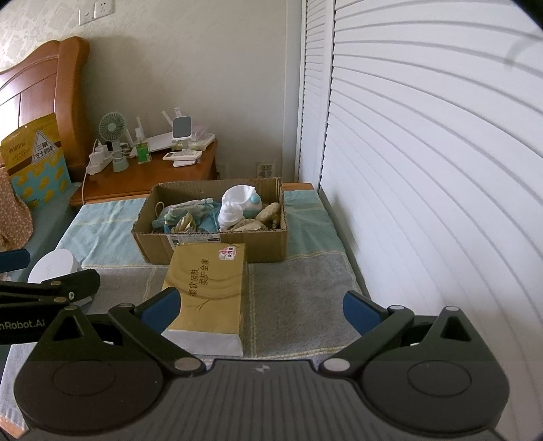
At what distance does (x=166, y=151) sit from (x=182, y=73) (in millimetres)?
315

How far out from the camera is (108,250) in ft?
1.309

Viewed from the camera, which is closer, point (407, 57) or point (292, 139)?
point (407, 57)

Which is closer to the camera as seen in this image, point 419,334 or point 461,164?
point 419,334

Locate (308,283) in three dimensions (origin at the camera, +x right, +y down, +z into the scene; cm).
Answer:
(6.3, 6.9, 33.9)

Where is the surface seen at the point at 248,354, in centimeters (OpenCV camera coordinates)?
(-1.7, 14.0, 26.8)

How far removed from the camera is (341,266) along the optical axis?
1.182ft

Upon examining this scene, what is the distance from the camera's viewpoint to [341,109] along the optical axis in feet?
1.311

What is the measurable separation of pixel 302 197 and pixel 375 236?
214mm

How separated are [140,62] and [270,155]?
2.258ft

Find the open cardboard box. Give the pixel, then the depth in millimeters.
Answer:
(267, 246), 348 millimeters

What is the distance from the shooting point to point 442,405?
1.34 inches

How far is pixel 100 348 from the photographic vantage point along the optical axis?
0.179ft

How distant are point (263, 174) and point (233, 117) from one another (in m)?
0.294

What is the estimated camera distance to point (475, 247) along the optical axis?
141mm

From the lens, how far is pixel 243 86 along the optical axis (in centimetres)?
85.1

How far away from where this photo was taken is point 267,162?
3.524 ft
